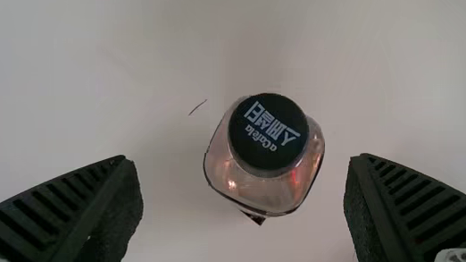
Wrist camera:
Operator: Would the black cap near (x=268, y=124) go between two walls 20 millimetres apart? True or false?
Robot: False
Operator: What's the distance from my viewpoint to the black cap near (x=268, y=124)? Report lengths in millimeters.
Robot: 157
